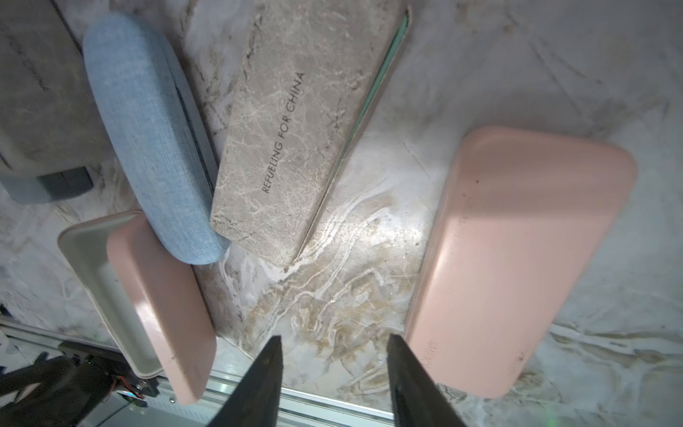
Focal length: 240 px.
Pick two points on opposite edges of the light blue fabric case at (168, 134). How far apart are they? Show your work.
Real span ≈ 5.9 cm
Edge pixels: (117, 155), (201, 122)
Span in pixels = √((201 − 117)² + (155 − 122)²) = 90 px
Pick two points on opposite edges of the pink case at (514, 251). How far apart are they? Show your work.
Real span ≈ 15.8 cm
Edge pixels: (464, 391), (557, 135)
Span in pixels = √((557 − 464)² + (391 − 135)²) = 272 px
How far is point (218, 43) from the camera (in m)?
0.155
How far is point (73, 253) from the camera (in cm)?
19.3
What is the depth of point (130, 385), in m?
0.375
